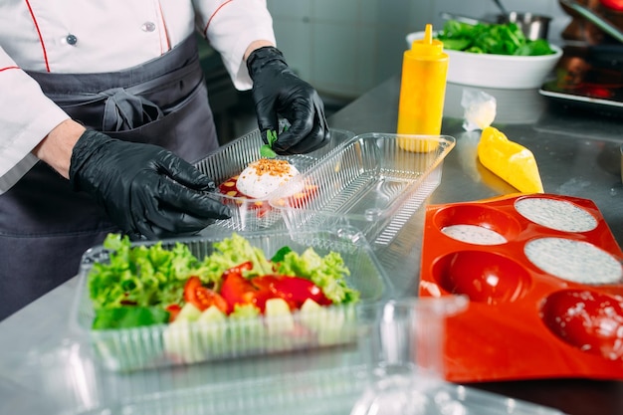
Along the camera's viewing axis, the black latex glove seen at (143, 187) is 81 centimetres out.
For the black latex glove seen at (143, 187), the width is 8 centimetres.
